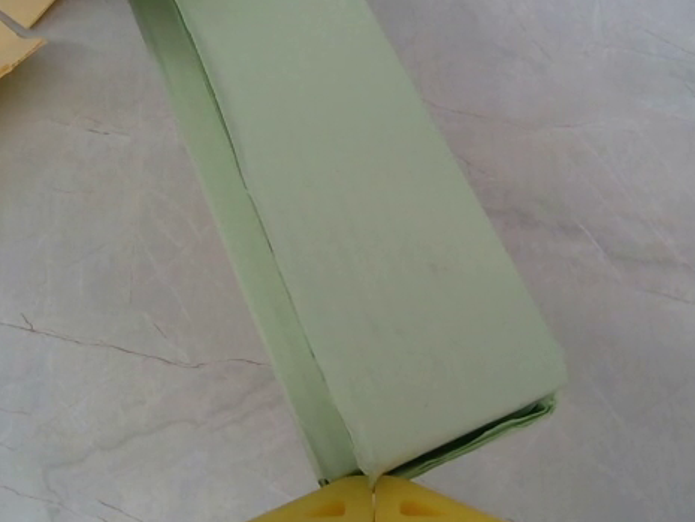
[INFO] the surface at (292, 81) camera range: 11 centimetres
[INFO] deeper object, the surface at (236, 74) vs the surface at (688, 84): The surface at (688, 84)
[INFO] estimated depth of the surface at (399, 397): 9 centimetres
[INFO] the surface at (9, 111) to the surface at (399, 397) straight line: 22 centimetres
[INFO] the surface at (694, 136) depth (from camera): 23 centimetres
